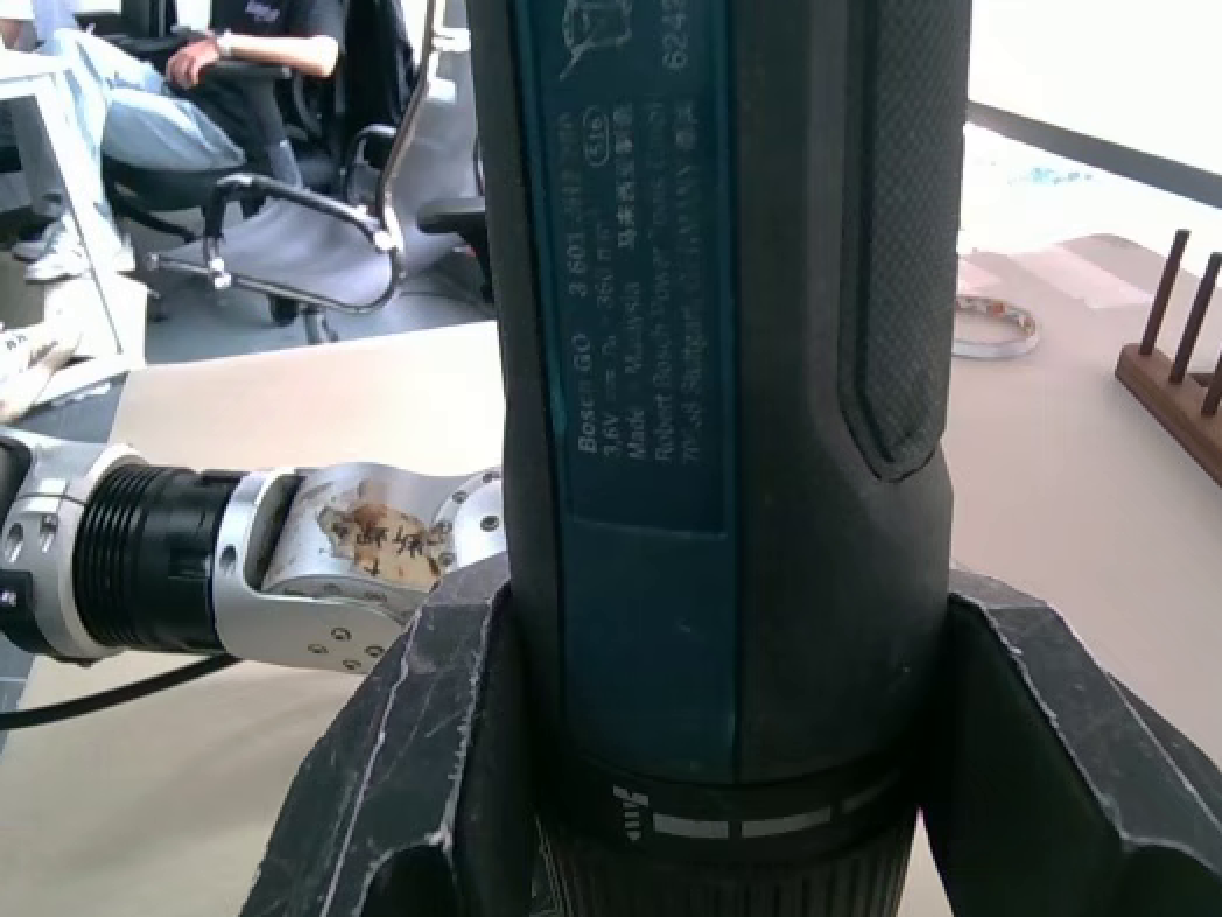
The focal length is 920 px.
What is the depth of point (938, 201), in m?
0.063
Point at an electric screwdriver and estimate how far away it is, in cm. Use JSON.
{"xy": [724, 106], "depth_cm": 5.7}
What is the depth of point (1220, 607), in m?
0.410
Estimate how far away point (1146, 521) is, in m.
0.468
